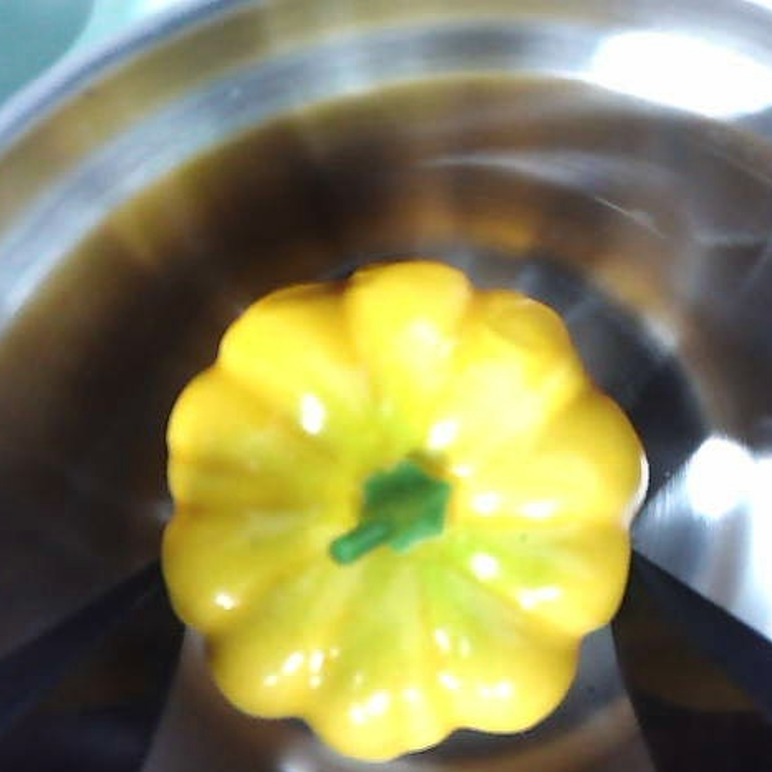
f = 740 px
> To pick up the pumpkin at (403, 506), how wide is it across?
6.6 cm
